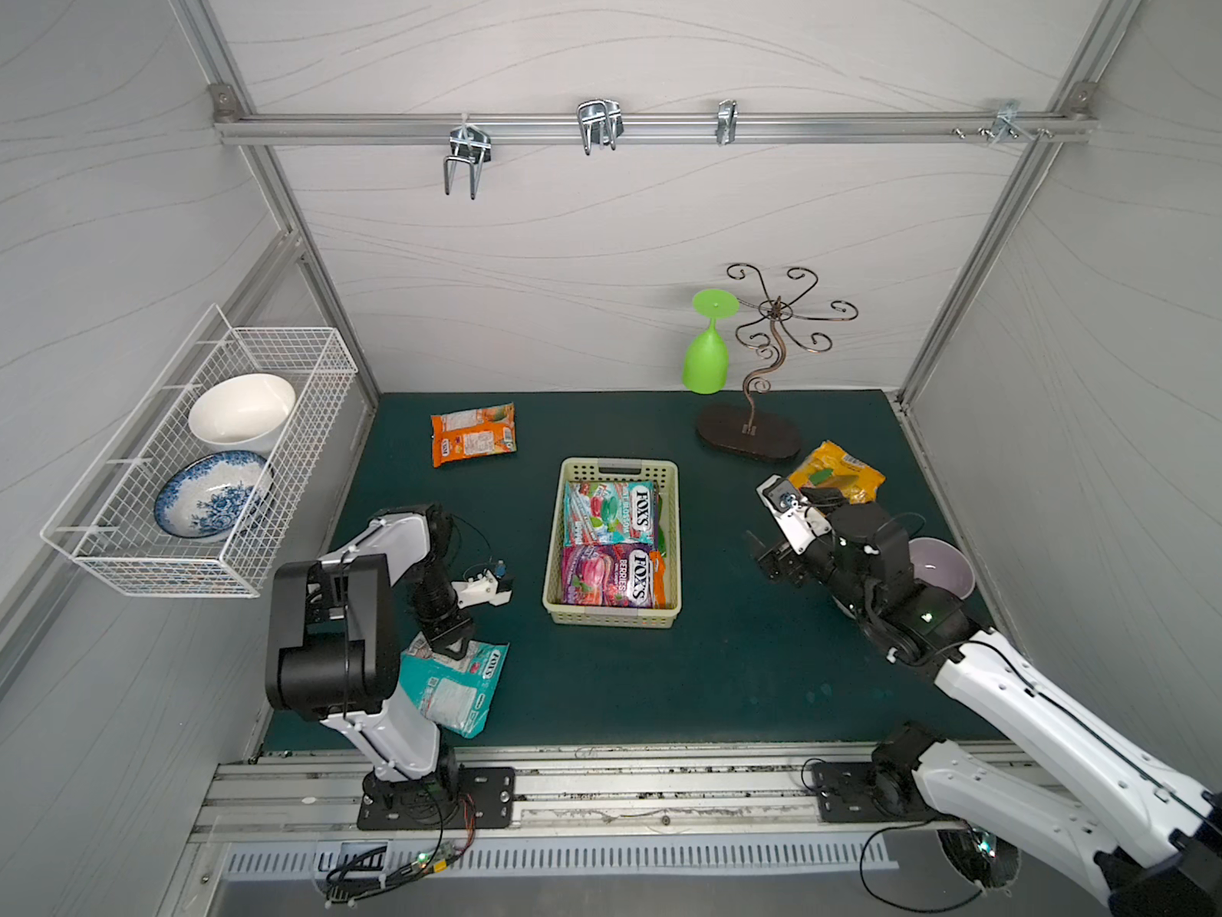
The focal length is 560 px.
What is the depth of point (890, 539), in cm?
54.7
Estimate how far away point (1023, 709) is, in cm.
47.5
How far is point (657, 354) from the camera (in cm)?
118.1
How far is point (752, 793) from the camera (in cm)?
76.8
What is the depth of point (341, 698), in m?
0.47
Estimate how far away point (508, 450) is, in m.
1.13
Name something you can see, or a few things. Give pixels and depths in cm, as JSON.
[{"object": "orange Fox's candy bag", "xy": [460, 433], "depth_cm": 115.1}, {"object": "purple Fox's berries candy bag", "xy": [612, 575], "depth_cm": 90.6}, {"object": "teal Fox's mint candy bag", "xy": [597, 512], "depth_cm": 96.8}, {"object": "pale green plastic basket", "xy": [614, 541], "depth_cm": 93.9}, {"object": "yellow mango candy bag", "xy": [828, 466], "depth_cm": 106.5}, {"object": "dark bronze cup tree stand", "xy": [744, 433], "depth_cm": 117.4}]
